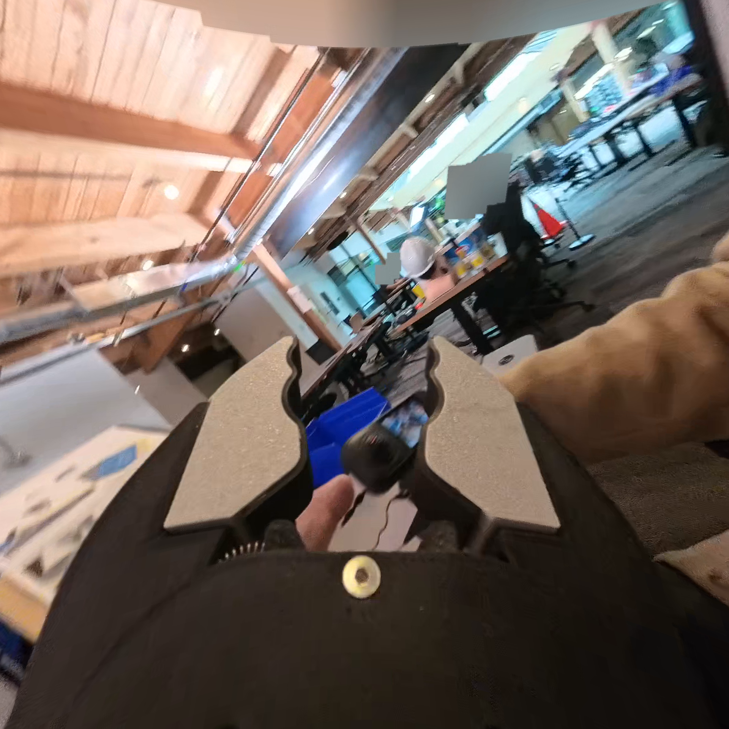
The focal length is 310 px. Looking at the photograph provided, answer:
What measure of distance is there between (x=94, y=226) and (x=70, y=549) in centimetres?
398.5

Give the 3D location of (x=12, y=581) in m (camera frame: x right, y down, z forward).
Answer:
(-0.472, 0.291, 0.410)

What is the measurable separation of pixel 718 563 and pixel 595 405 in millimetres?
181

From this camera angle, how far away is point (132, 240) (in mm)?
3404

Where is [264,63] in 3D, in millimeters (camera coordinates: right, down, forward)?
(-997, -2996, 3049)

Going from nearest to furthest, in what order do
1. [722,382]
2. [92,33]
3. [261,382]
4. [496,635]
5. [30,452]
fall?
1. [496,635]
2. [261,382]
3. [722,382]
4. [92,33]
5. [30,452]

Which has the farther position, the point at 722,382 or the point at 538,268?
the point at 538,268

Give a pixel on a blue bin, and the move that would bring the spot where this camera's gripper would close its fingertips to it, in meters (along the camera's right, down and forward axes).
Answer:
[343, 426], offset (-0.063, 0.195, 0.775)

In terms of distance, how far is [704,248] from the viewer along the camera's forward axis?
1.90 meters

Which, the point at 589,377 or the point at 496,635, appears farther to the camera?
the point at 589,377

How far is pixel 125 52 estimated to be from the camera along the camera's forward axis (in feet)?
7.15

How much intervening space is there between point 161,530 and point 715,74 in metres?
0.84

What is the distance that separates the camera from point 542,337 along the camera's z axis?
2.29 metres

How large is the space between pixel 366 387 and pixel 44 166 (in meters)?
3.51

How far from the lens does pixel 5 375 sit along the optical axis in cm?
332.5

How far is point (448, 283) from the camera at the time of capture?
71.11 inches

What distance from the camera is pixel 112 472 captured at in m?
0.57

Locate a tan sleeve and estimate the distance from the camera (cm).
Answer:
[611,374], 27.8 cm

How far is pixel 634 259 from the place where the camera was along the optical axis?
236.2 centimetres
